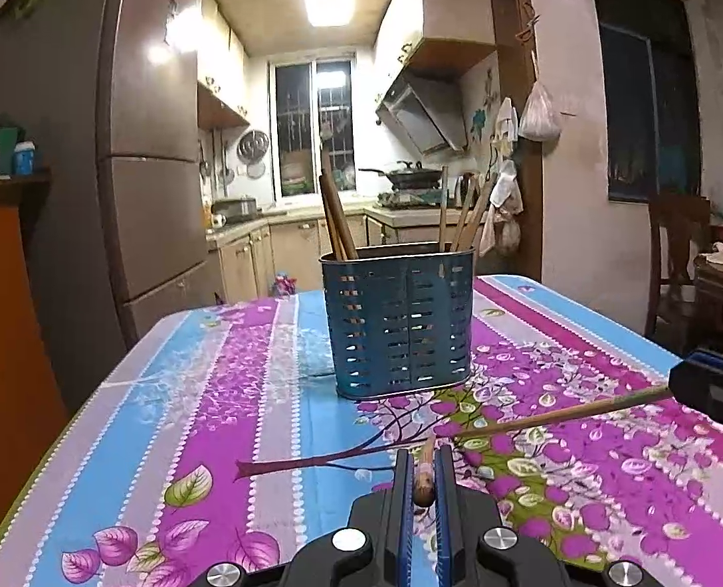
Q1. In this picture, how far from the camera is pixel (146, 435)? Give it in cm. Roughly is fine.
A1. 37 cm, roughly.

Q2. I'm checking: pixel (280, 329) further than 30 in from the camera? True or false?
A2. False.

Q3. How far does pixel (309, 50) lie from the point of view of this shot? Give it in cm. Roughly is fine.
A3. Looks like 333 cm.

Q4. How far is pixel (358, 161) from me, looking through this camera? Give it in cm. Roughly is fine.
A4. Depth: 371 cm.

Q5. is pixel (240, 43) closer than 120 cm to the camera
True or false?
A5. False.

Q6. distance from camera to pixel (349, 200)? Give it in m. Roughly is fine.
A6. Close to 3.64 m.

